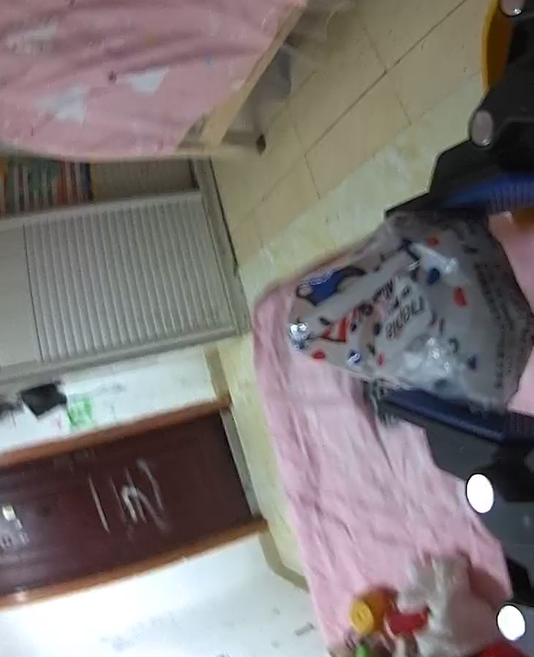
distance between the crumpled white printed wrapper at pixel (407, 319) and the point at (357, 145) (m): 1.35
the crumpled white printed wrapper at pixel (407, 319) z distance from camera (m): 0.10
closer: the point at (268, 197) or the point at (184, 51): point at (184, 51)
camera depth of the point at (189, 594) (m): 2.37
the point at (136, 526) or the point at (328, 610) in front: point at (328, 610)
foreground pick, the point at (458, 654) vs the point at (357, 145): point at (458, 654)
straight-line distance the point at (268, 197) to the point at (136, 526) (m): 2.01
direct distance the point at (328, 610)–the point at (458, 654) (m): 0.22
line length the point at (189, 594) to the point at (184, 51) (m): 2.75
